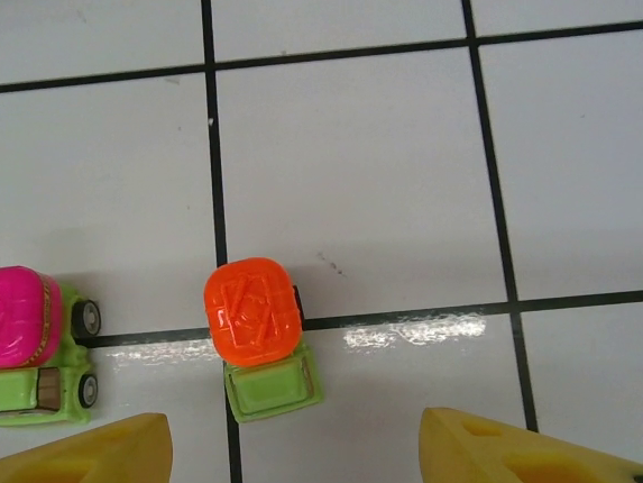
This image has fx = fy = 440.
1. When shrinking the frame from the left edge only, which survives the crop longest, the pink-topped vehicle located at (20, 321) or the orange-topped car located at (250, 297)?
the orange-topped car
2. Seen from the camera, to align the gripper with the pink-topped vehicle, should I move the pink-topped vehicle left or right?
right
